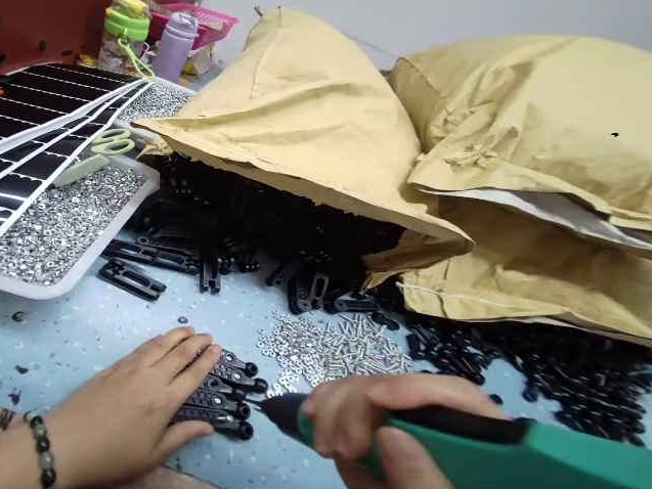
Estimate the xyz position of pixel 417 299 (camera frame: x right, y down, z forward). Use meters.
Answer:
(0.107, 0.093, 0.530)

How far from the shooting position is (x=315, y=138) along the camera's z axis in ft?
1.244

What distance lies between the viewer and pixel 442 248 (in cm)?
44.0

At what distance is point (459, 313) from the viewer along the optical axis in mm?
550

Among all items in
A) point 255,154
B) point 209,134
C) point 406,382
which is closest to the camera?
point 406,382

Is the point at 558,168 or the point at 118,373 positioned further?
the point at 558,168

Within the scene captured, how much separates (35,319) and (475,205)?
2.213ft

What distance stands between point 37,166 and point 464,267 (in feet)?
1.901

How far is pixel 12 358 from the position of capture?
0.704 ft

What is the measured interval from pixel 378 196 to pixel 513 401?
412 millimetres

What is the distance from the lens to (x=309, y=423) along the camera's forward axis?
0.196 metres

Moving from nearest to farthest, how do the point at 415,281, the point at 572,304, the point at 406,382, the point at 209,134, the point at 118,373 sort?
the point at 406,382
the point at 118,373
the point at 209,134
the point at 415,281
the point at 572,304

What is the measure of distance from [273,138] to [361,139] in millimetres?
130

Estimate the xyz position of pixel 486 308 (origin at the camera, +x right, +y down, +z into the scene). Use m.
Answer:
(0.193, 0.106, 0.566)

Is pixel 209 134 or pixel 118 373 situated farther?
pixel 209 134

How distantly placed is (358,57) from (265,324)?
1.810 ft

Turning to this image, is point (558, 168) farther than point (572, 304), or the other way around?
point (572, 304)

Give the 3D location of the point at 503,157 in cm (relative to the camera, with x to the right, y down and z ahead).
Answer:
(20.6, -15.0, 49.4)

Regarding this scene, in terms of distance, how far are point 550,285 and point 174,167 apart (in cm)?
55.8

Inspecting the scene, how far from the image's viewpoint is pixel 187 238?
377mm

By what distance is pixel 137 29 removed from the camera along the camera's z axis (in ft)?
1.491

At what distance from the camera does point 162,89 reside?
498 mm

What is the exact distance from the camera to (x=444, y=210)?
0.638 m
